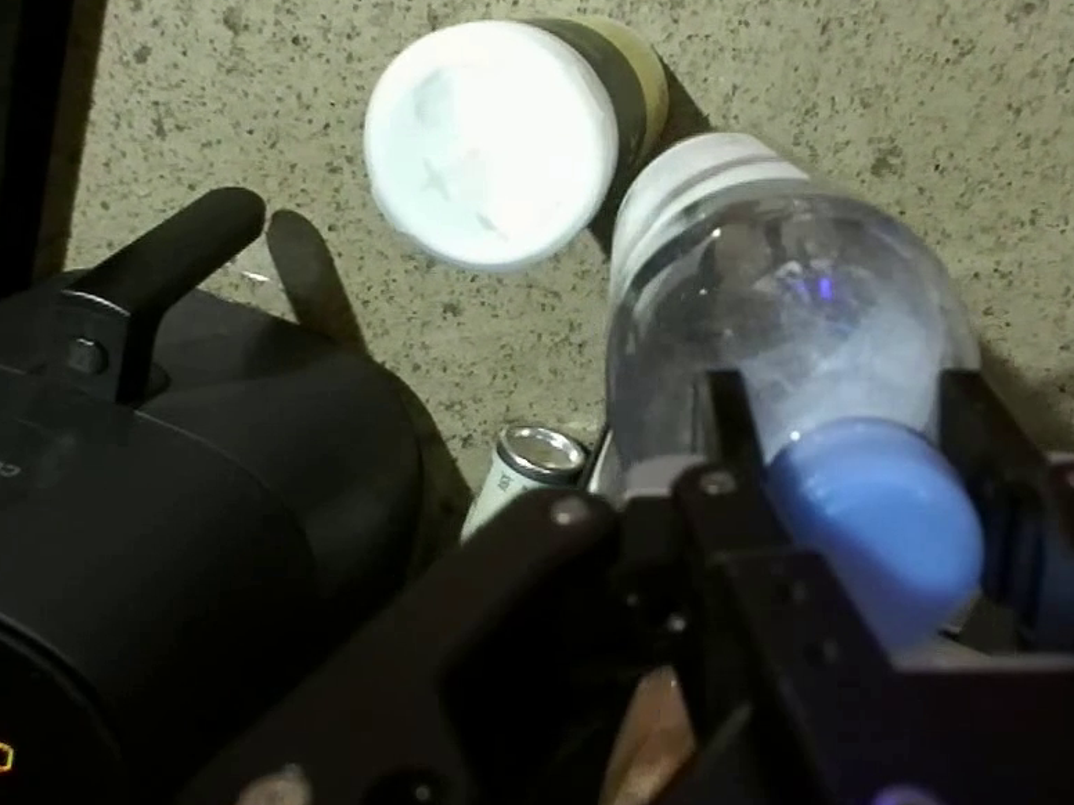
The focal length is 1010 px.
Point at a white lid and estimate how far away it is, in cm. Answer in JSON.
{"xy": [490, 121], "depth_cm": 33.8}
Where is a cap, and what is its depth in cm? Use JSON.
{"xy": [872, 501], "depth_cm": 14.1}
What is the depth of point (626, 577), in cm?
11.8
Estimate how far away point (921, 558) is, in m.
0.141
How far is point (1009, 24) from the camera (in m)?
0.512
